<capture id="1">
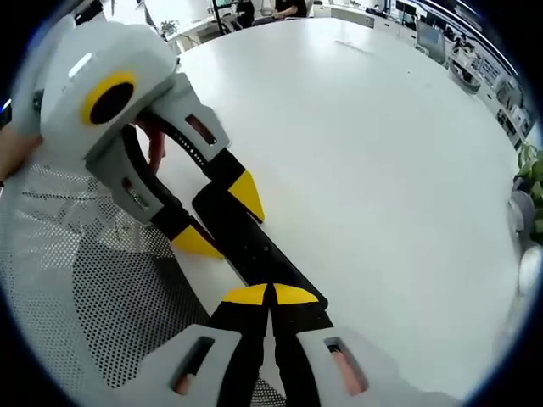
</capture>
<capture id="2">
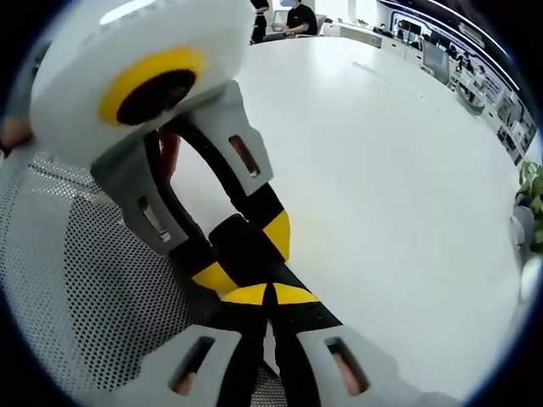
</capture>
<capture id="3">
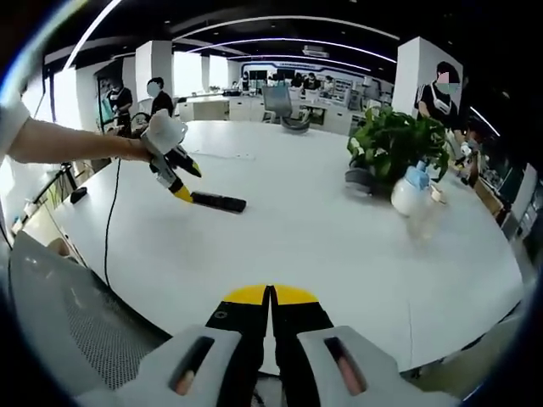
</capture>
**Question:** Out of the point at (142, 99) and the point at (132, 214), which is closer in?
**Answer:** The point at (132, 214)

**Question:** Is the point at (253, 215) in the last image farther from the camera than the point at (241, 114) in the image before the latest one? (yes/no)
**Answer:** Yes

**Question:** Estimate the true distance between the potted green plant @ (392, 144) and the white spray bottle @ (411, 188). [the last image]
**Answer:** About 14.1 cm

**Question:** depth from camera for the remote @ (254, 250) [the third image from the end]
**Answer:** About 14.2 cm

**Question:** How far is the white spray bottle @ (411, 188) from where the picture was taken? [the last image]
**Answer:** About 38.3 cm

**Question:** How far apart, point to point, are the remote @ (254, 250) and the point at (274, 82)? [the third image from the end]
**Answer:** About 26.9 cm

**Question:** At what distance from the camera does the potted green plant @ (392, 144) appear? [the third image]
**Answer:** About 41.8 cm

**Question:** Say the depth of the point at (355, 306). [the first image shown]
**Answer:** About 12.4 cm

